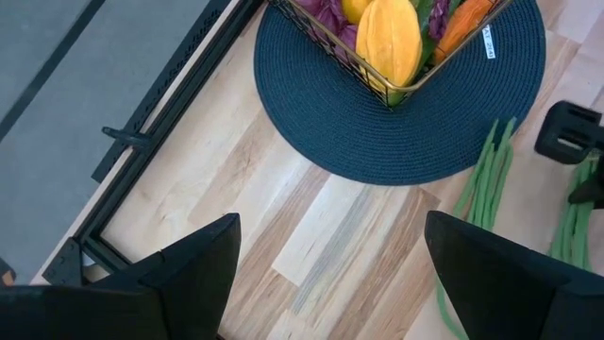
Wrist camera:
- what is the distance from camera to the spot at (69, 133) minus the distance to the spot at (473, 143)
I need it in cm. A rough figure will do. Spell it out.
- one hundred eight centimetres
- Work out which of the spot at (5, 204) and the spot at (412, 99) is closer to the camera.
- the spot at (412, 99)
- how much farther is the spot at (26, 60) compared to the spot at (580, 25)
I need it in cm. A rough figure will do. Spell it out.
- one hundred eighteen centimetres
- need distance the spot at (5, 204) to the spot at (26, 60)
I need it in cm. A rough figure will do. Spell it out.
- seventy-four centimetres
- Any idea how far the spot at (69, 133) is from the spot at (263, 265) in cm? A rough figure will do. Spell it out.
- one hundred fifty-five centimetres
- The spot at (580, 25) from the spot at (473, 143), distance in cm? A rough figure will do. Spell it out.
- twenty centimetres
- Say the depth of the spot at (263, 265). I need it in cm. A rough figure will do. Spell it out.
- thirty-nine centimetres
